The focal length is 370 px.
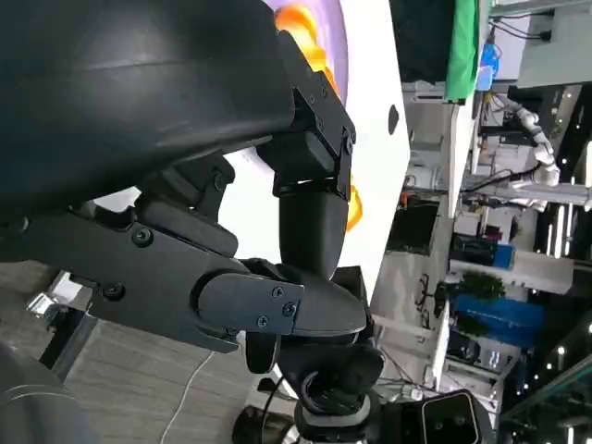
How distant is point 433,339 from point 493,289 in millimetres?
2413

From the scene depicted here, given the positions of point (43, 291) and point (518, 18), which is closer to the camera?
point (43, 291)

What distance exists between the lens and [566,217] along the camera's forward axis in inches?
165.10

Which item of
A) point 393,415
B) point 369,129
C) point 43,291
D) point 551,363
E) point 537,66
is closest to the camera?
point 393,415

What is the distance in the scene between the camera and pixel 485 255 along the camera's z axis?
4.549 meters

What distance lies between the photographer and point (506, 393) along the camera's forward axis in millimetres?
4244

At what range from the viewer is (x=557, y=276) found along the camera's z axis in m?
4.189

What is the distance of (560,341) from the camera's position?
4073 millimetres

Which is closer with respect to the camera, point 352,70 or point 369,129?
point 352,70

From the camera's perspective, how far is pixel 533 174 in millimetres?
2044

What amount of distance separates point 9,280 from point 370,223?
0.792m

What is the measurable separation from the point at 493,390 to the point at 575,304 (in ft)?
4.508

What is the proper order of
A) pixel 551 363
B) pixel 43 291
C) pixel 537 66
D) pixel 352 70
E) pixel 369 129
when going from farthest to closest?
pixel 551 363 > pixel 537 66 > pixel 43 291 > pixel 369 129 > pixel 352 70

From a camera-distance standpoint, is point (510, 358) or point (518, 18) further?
point (510, 358)

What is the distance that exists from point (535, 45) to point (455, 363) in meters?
4.268

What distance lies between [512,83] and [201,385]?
2.270 meters

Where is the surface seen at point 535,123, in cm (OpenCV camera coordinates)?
(126.4, -54.2, 194.5)

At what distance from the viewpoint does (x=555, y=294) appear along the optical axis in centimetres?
423.1

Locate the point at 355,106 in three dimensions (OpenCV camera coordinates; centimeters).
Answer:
(7.8, -16.7, 51.9)

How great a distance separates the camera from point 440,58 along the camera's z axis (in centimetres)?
91.2

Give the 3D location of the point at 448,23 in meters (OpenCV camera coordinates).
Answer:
(0.341, -0.465, 0.835)

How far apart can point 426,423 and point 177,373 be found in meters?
1.188

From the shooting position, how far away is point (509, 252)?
4.433 m
